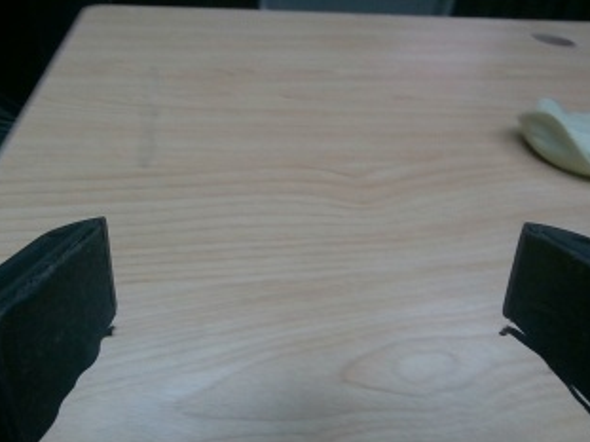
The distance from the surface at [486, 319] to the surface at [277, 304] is 8.6 centimeters.
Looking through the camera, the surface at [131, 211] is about 19.9 centimeters away.
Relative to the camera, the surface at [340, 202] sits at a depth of 22.3 centimeters.
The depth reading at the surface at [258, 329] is 15.7 centimeters.
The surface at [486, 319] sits 17.3 centimeters from the camera.
